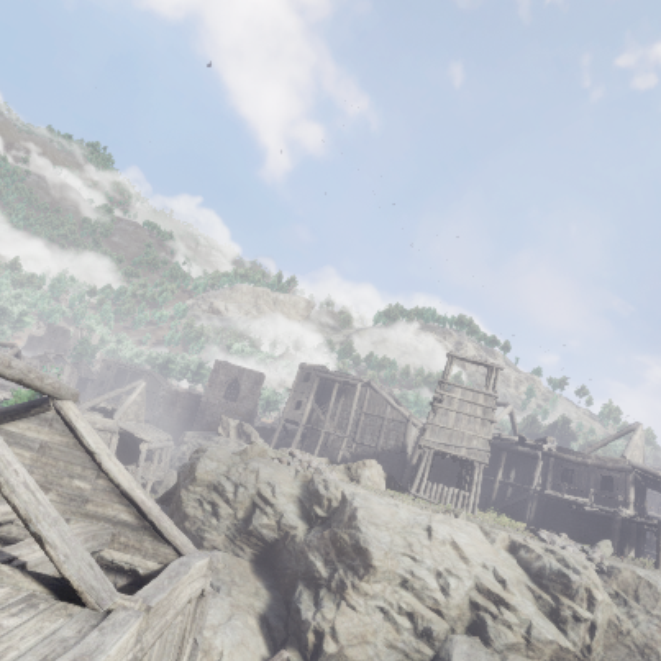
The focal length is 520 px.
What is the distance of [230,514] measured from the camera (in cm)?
2165

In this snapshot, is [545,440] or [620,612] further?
[545,440]

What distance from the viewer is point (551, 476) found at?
32977mm

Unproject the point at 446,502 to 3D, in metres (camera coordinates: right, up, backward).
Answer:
(6.23, -9.31, -27.13)

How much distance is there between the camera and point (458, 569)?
19.0 meters

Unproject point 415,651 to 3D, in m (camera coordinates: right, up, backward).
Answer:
(2.94, -11.04, -17.32)

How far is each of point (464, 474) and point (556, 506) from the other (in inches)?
234

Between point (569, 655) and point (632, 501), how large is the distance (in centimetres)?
1410

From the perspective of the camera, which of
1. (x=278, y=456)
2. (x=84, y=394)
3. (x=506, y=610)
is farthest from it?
(x=84, y=394)

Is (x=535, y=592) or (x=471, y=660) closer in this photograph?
(x=471, y=660)

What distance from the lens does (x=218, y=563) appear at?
44.5ft

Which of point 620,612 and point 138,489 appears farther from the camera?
point 620,612

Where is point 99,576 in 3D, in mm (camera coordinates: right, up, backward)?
(-3376, -3684, -7848)

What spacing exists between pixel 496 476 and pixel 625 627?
43.5ft

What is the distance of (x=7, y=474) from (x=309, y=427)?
138ft

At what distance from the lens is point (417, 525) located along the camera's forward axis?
67.7 ft

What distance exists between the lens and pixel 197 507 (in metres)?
22.2

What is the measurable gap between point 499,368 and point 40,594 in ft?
83.7

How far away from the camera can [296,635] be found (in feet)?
58.1

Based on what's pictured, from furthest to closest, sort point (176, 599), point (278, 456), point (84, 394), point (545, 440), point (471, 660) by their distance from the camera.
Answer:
point (84, 394)
point (545, 440)
point (278, 456)
point (471, 660)
point (176, 599)

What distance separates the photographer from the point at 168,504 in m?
25.3

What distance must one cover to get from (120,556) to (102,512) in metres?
1.11

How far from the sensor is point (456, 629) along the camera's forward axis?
1817cm
